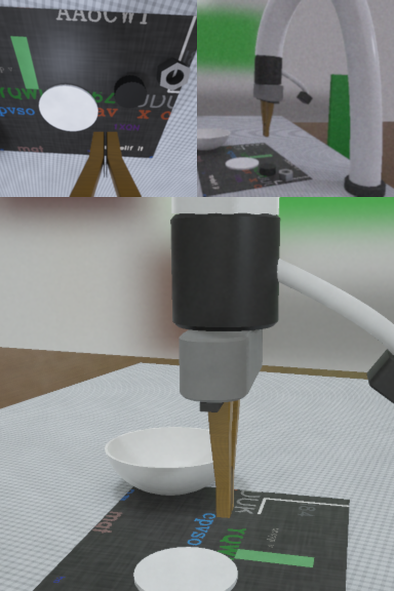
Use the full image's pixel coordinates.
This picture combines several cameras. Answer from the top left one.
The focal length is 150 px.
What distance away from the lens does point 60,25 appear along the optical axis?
0.538 feet

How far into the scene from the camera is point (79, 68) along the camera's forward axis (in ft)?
0.630

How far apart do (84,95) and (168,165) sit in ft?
0.805

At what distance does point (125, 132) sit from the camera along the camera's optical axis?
0.258m

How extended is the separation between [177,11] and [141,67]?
67mm

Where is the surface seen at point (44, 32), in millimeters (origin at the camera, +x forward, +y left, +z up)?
(169, 60, 74)

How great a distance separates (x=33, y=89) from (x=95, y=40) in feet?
0.370

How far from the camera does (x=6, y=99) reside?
0.227 m

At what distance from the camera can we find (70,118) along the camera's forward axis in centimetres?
23.9

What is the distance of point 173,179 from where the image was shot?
13.67 inches

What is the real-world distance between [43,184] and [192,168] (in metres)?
0.357

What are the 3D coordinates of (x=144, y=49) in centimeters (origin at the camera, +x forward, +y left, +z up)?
(17.4, -5.4, 5.8)

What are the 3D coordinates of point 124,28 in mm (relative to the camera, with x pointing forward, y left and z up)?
(162, -28, 76)

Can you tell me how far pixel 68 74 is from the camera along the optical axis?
198 mm

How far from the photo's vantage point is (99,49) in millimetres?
177

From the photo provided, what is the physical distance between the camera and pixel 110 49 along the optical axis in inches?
6.94

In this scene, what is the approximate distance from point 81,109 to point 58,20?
0.120m
